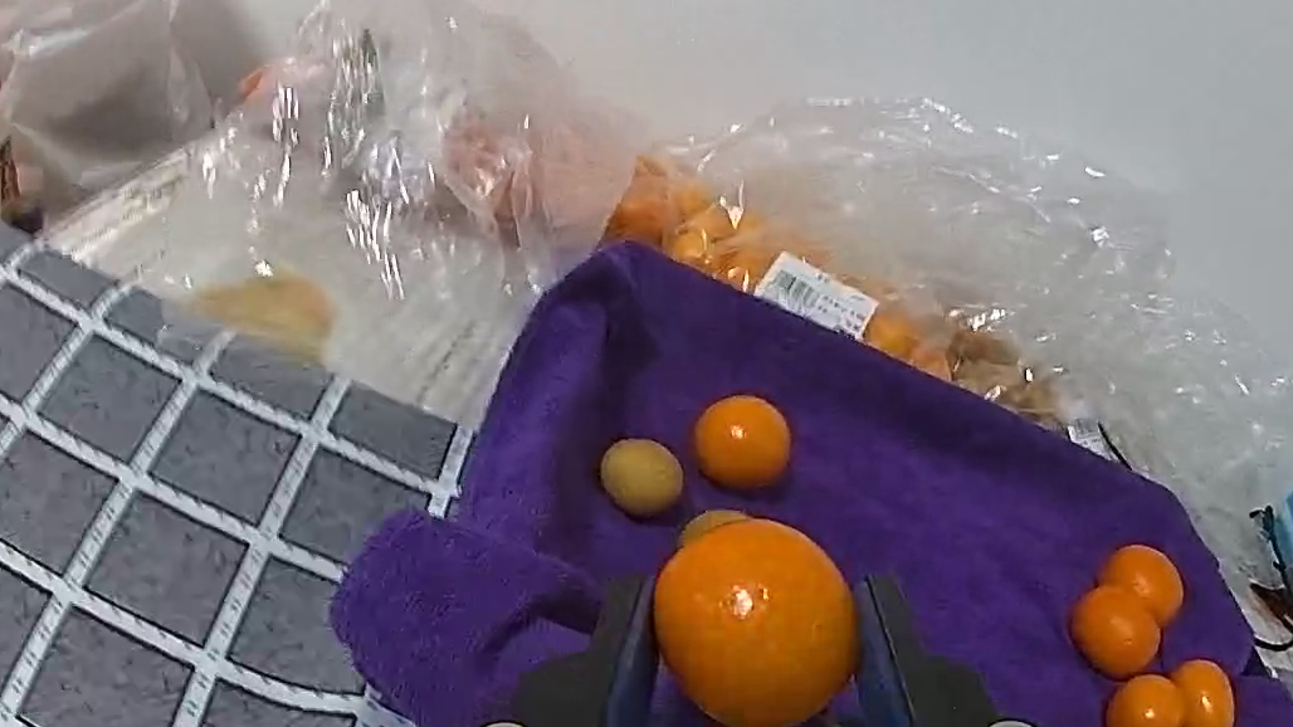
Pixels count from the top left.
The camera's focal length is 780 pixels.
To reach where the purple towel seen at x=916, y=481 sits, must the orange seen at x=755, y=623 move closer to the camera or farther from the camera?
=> Farther
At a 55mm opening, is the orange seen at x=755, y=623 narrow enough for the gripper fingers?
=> Yes
